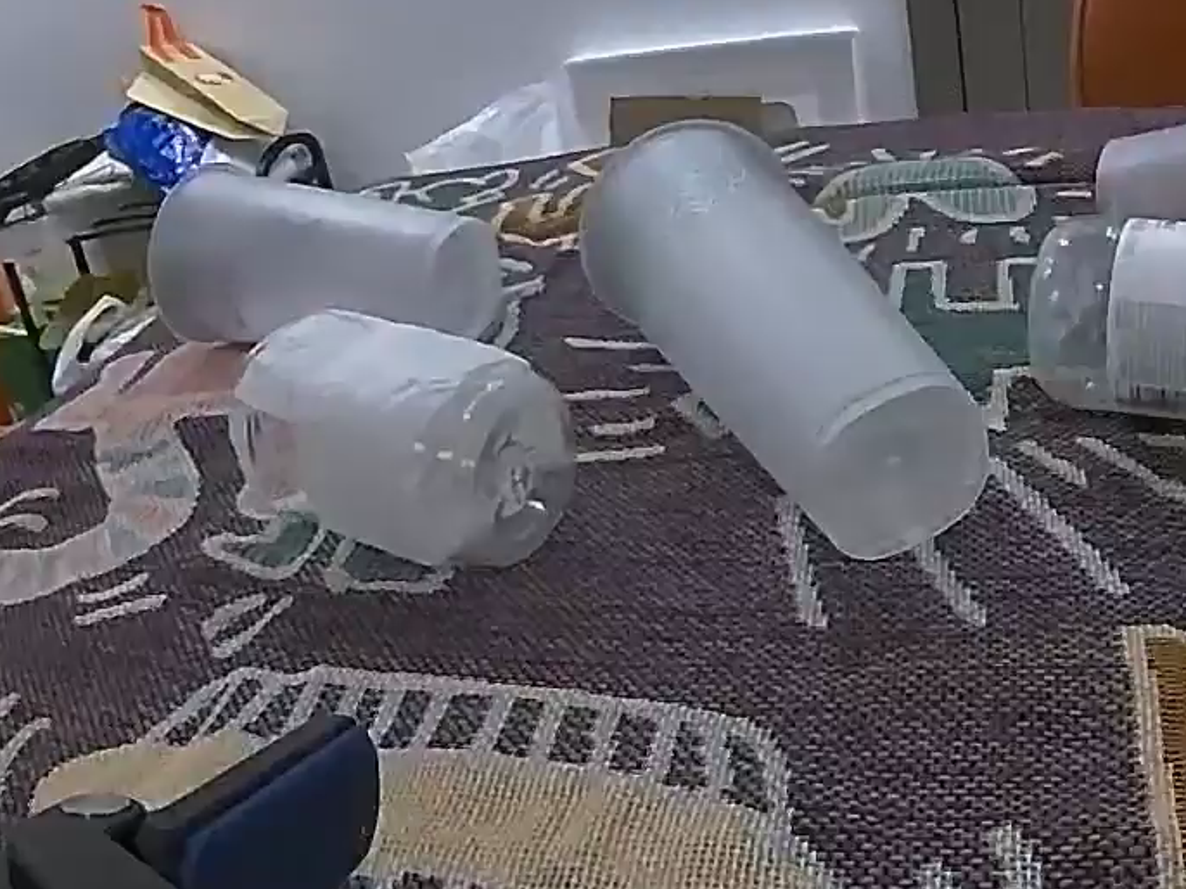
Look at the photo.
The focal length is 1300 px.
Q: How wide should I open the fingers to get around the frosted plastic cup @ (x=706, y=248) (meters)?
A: Close to 0.062 meters.
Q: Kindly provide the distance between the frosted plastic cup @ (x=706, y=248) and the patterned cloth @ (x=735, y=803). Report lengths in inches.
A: About 7.4 inches apart.
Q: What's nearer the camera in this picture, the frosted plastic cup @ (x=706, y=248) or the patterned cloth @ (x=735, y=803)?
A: The patterned cloth is in front.
